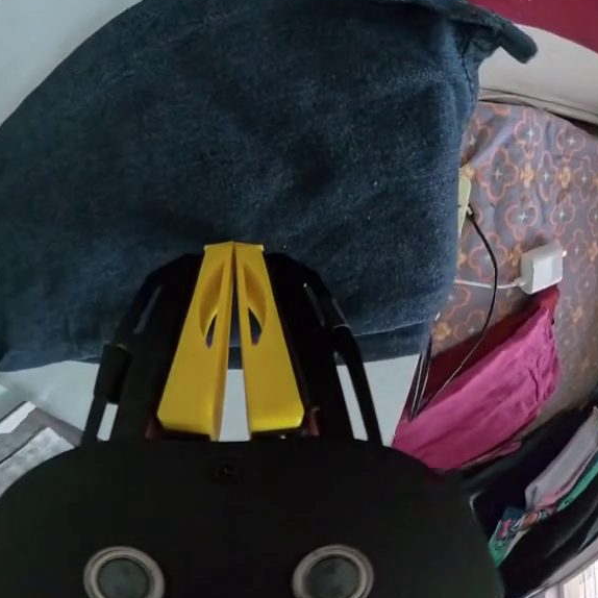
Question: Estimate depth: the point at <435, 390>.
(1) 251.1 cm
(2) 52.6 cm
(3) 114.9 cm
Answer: 2

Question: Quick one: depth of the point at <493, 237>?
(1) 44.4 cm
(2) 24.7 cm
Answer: 1

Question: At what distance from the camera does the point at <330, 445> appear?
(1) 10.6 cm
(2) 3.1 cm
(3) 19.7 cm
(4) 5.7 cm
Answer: 4

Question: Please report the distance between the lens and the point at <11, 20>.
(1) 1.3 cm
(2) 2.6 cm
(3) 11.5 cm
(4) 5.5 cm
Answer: 3

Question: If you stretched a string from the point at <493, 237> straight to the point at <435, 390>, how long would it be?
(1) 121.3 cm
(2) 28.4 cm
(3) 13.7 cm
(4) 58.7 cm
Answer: 2

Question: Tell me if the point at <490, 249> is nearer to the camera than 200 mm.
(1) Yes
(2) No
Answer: 2

